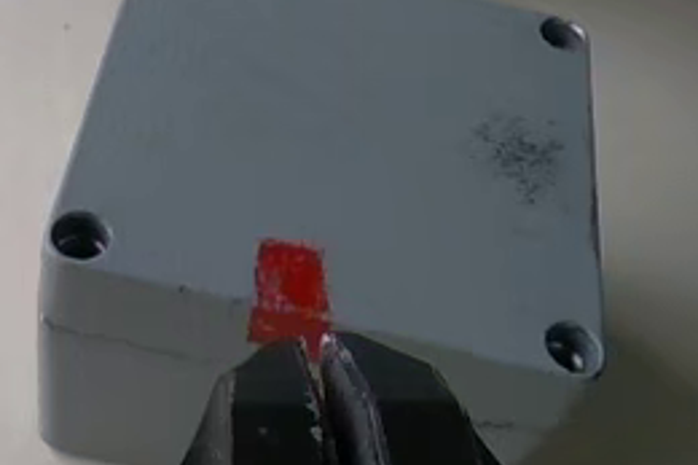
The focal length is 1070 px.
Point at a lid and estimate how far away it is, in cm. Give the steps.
Position in the image: (363, 154)
Endpoints: (84, 118), (594, 237)
Apparent span = √((594 − 84)² + (237 − 118)²) = 524 px
Physical span ≈ 7.5 cm
Distance from the camera = focal length × physical span ÷ apparent span = 1070 × 7.5 ÷ 524 = 15.3 cm
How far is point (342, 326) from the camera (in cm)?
13.2
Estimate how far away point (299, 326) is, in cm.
12.7
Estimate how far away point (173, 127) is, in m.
0.152
